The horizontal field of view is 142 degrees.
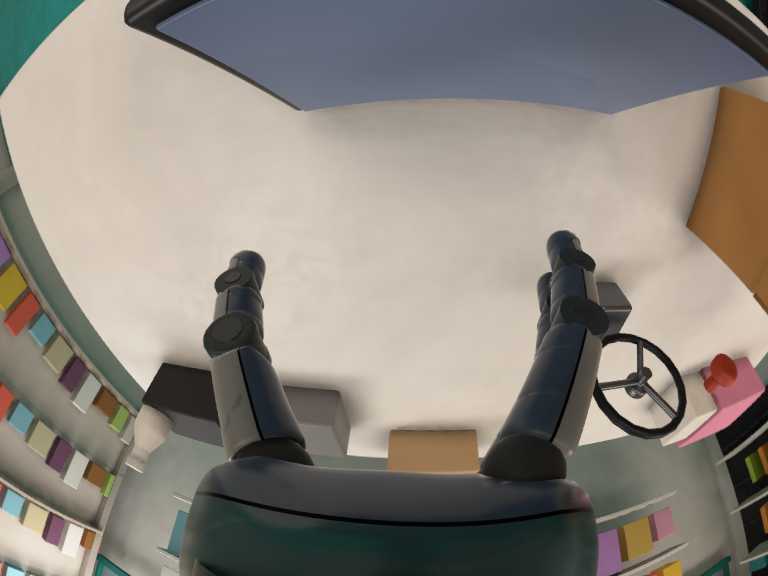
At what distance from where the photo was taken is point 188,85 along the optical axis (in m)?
0.202

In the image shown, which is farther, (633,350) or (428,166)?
(633,350)

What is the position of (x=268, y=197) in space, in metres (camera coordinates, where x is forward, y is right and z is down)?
(0.277, -0.112, -0.088)

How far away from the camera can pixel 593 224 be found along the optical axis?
0.264 m

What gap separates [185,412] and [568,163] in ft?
2.034

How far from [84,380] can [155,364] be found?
84.65 inches

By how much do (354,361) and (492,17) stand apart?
41.0 cm

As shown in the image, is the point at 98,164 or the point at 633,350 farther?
the point at 633,350

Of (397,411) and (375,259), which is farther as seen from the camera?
(397,411)

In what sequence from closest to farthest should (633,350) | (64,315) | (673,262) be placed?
1. (673,262)
2. (633,350)
3. (64,315)

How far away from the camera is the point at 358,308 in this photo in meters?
0.359

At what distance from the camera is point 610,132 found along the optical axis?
20.3cm

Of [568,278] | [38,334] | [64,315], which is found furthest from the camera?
[64,315]

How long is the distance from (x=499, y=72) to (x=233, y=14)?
13.2cm

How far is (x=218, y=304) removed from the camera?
0.091 meters

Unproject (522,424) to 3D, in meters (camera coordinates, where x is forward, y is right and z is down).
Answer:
(0.048, 0.025, 0.025)

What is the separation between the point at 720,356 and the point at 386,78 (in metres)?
0.290

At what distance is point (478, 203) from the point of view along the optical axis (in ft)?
0.874

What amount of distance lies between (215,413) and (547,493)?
1.678 ft

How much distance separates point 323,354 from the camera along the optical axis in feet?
1.377

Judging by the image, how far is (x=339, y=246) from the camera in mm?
307

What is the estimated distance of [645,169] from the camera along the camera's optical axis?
21.6cm

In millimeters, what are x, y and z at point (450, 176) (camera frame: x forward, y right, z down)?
(253, 58, -97)
